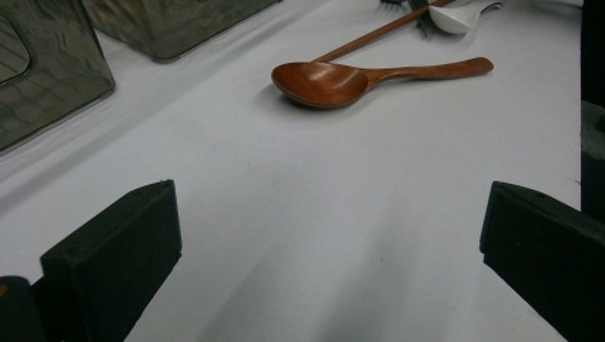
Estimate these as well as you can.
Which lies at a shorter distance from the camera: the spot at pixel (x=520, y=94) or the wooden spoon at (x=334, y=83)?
the wooden spoon at (x=334, y=83)
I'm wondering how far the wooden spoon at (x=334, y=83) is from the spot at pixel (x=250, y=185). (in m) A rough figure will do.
0.09m
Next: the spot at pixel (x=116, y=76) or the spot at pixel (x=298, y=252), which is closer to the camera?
the spot at pixel (x=298, y=252)
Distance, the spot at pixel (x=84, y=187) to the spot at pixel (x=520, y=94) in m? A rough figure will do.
0.29m
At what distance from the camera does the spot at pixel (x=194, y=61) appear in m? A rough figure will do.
0.22m
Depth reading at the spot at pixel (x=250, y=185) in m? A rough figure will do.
0.16m
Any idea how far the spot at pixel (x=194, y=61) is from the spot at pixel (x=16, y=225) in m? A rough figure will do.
0.14m
